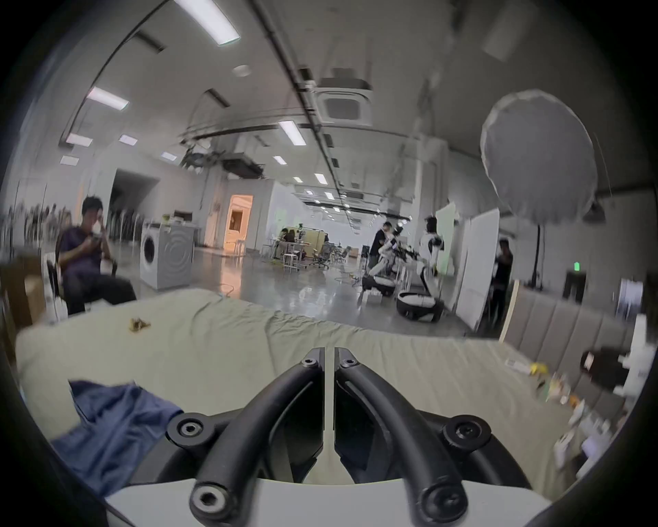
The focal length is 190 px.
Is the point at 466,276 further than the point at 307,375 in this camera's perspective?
Yes

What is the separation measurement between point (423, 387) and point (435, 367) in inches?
8.00

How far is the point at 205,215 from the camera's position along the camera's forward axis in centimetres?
616.4

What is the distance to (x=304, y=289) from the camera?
11.539ft

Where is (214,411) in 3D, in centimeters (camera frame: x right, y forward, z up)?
(-24.3, 28.6, -31.0)

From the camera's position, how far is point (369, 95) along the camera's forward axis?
228.2 cm

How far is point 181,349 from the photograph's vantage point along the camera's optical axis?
16.97 inches

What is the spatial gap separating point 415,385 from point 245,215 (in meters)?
7.123

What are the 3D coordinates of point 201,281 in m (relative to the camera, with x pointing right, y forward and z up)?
(-1.887, 2.488, -0.251)

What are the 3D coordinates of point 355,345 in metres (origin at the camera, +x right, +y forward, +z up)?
(0.115, 0.808, -0.357)

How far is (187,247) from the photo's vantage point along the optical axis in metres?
2.089

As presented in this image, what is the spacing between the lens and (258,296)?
2.610 m

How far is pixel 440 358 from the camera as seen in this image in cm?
78.6

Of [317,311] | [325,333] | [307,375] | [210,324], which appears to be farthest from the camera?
[317,311]

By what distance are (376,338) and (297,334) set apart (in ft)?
1.338

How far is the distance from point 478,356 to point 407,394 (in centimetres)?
69.5

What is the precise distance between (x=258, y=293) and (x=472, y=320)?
10.635 feet

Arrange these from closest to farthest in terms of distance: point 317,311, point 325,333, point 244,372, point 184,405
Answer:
point 184,405 < point 244,372 < point 325,333 < point 317,311

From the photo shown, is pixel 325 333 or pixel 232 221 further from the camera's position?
pixel 232 221

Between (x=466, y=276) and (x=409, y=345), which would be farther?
(x=466, y=276)

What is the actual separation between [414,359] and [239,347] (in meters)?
0.727

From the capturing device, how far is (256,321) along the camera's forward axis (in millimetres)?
792

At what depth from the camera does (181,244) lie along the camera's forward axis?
1.973 meters
